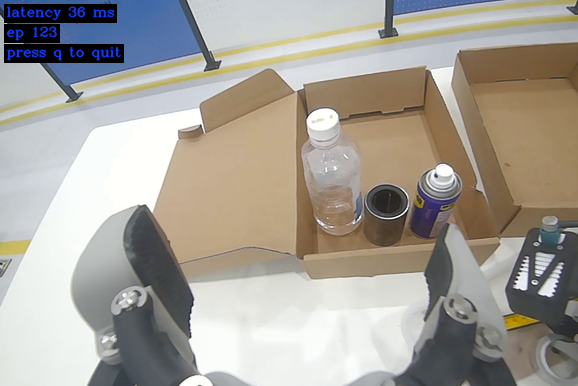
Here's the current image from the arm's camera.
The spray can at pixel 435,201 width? 4.3cm
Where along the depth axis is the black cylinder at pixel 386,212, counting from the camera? 31.8cm
